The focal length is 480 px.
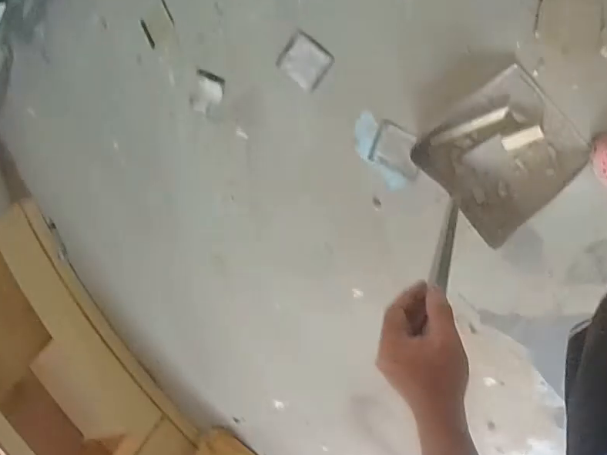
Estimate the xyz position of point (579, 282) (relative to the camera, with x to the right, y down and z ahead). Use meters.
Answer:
(0.716, 0.141, 1.082)

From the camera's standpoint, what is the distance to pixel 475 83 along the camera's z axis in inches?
40.01

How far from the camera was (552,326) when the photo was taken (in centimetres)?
119.9

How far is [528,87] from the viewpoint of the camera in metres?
0.961

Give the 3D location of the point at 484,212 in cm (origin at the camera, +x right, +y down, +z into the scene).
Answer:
(44.7, -3.9, 111.8)

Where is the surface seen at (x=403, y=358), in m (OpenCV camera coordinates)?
(0.080, 0.109, 0.378)

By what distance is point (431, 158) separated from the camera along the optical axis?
3.782 feet

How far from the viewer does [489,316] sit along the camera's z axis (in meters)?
1.265

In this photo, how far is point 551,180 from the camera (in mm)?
1003

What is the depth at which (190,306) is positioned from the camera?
1.939 m

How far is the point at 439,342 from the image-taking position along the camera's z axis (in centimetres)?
36.9

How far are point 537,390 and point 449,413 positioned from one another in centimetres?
124.1

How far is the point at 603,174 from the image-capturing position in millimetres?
921
